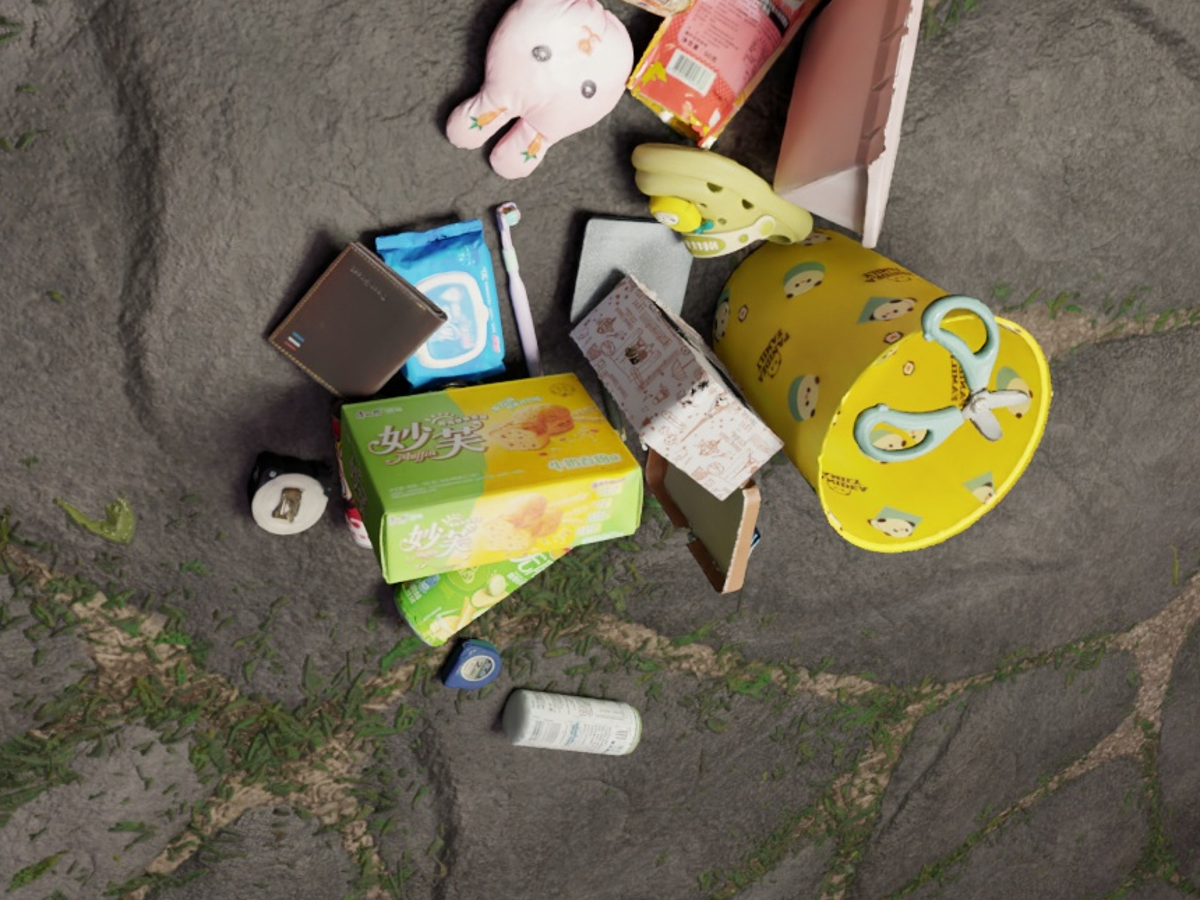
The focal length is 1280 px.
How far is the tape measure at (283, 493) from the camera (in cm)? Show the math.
Edges: (246, 487), (330, 486)
Real size ≈ 7.2 cm
Size in the image = sqrt((330 - 246)^2 + (487 - 486)^2) = 84 px
Distance from the camera = focal length * real size / size in the image = 1280 * 7.2 / 84 = 109.7 cm
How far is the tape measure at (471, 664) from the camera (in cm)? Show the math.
Edges: (442, 668), (502, 668)
Real size ≈ 6.1 cm
Size in the image = 502 - 442 = 60 px
Distance from the camera = focal length * real size / size in the image = 1280 * 6.1 / 60 = 130.1 cm
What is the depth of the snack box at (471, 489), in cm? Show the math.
Edges: (351, 499), (626, 446)
Real size ≈ 22.7 cm
Size in the image = sqrt((626 - 351)^2 + (499 - 446)^2) = 280 px
Distance from the camera = focal length * real size / size in the image = 1280 * 22.7 / 280 = 103.8 cm
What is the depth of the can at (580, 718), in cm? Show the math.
Edges: (502, 715), (641, 732)
Real size ≈ 15.1 cm
Size in the image = sqrt((641 - 502)^2 + (732 - 715)^2) = 140 px
Distance from the camera = focal length * real size / size in the image = 1280 * 15.1 / 140 = 138.1 cm
